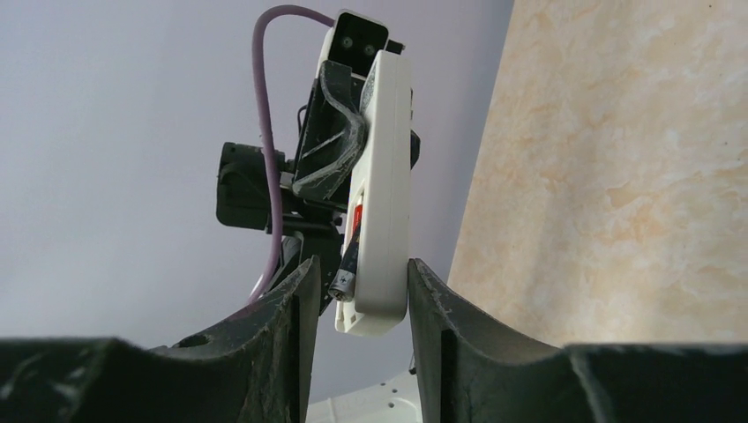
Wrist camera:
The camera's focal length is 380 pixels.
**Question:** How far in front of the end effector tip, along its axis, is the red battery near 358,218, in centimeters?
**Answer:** That'd be 2.6 cm.

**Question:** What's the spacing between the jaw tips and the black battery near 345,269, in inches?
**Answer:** Roughly 0.3 in.

